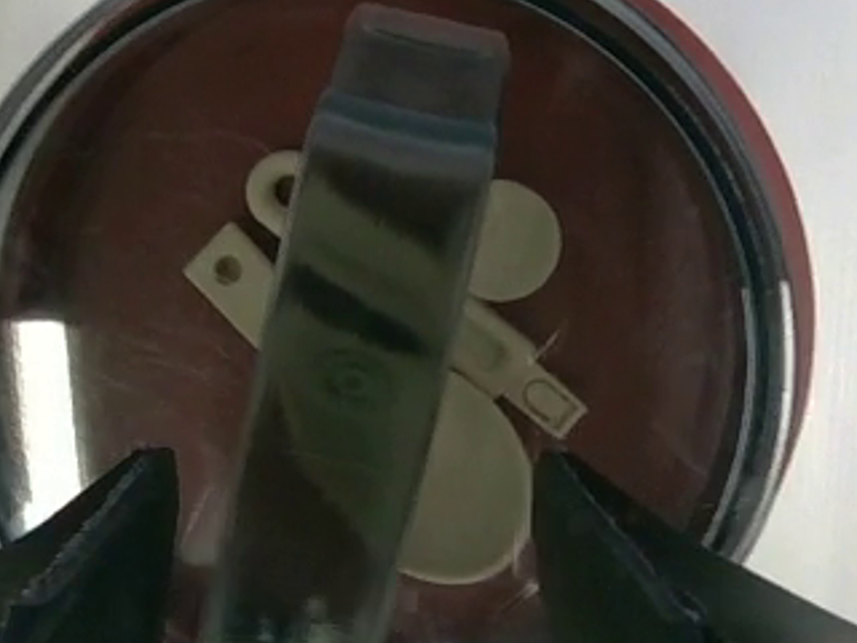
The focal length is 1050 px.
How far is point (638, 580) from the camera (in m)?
0.10
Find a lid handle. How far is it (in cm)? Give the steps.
Location: (397, 167)
Endpoints: (260, 339), (445, 380)
Apparent size = sqrt((445 - 260)^2 + (380 - 339)^2) = 189 px
Actual size: about 2.6 cm
Depth = focal length * actual size / apparent size = 1050 * 2.6 / 189 = 14.4 cm
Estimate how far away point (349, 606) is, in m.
0.14
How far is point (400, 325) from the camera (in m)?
0.14
